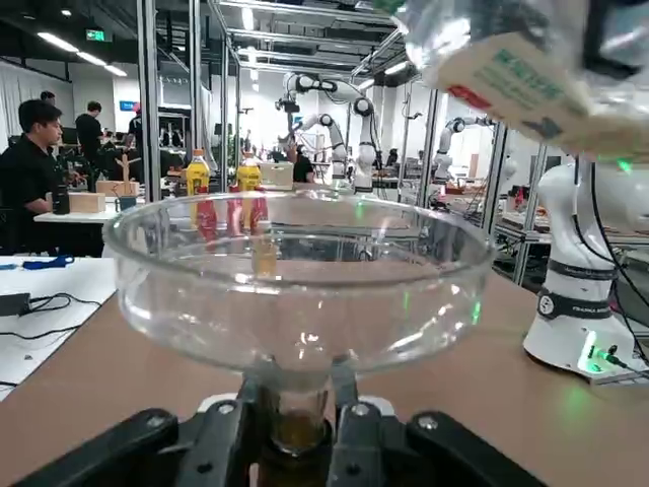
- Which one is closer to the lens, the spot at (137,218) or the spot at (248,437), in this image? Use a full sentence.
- Comparing the spot at (137,218) with the spot at (248,437), the nearer to the camera is the spot at (248,437).
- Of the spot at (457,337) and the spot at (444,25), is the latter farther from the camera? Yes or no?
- yes
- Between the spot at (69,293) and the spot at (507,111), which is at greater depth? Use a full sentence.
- From the camera's viewpoint, the farther of the spot at (69,293) and the spot at (507,111) is the spot at (69,293).
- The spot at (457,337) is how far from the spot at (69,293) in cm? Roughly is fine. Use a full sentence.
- Going straight from the spot at (69,293) to the spot at (457,337) covers 110 cm.
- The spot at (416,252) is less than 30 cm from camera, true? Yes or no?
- yes
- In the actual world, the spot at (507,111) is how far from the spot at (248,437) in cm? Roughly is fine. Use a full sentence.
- Measured point to point, the spot at (507,111) and the spot at (248,437) are 19 cm apart.
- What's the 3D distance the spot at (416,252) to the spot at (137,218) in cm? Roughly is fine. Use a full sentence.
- The distance separating the spot at (416,252) and the spot at (137,218) is roughly 12 cm.
